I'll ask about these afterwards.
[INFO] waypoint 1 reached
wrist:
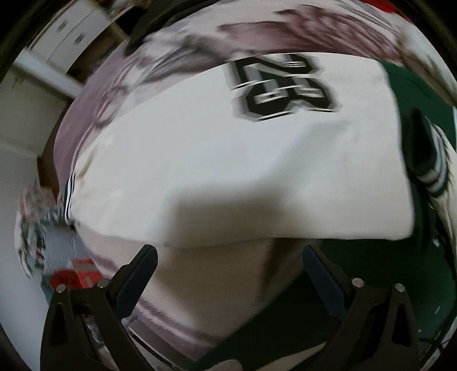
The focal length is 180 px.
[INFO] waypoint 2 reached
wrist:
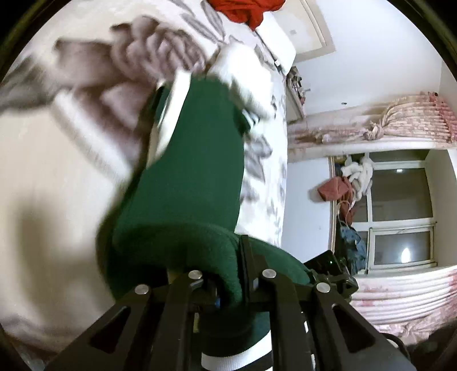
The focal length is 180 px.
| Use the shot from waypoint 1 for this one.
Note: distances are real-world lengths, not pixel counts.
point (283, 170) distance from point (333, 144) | 50 mm |
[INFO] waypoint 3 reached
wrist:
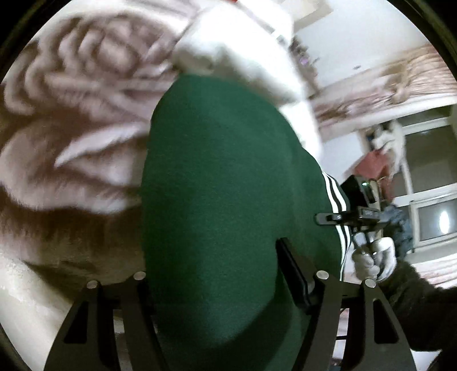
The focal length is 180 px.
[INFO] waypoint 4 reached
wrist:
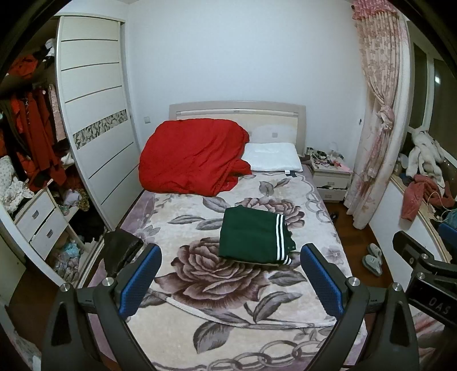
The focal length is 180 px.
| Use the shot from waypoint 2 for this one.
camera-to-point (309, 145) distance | 1519 mm |
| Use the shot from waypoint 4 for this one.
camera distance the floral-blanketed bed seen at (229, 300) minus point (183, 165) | -638 mm |
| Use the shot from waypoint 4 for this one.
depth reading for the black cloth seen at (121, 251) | 782 mm |
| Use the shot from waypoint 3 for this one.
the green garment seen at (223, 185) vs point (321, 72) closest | the green garment seen at (223, 185) |
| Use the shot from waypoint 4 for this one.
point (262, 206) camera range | 1089 mm |
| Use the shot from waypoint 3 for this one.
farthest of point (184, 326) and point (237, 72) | point (237, 72) |
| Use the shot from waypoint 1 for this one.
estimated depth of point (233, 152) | 137 mm |
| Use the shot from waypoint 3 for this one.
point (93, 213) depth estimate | 121 mm |
